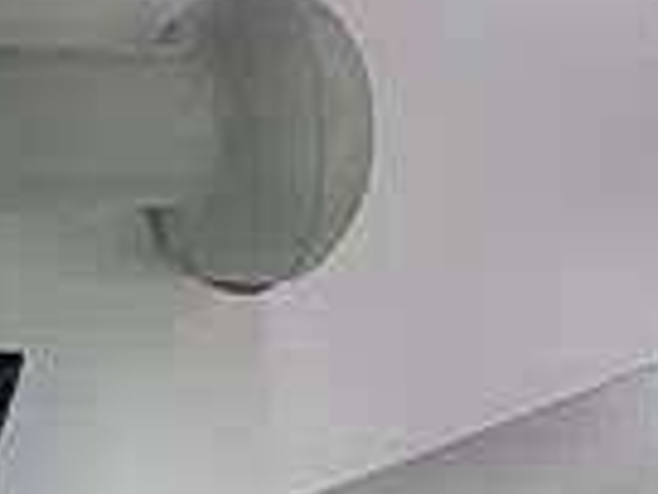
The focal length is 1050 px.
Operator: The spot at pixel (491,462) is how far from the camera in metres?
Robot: 0.445
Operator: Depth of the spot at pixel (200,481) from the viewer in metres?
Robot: 0.276
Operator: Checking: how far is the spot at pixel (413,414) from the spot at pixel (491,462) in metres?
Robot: 0.117
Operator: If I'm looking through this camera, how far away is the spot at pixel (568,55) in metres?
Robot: 0.428
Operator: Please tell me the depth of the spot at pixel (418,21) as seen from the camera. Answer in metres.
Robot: 0.354
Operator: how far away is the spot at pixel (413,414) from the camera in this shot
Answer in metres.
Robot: 0.341
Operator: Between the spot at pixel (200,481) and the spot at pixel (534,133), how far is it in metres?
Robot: 0.201
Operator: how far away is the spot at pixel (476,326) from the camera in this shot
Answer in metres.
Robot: 0.368
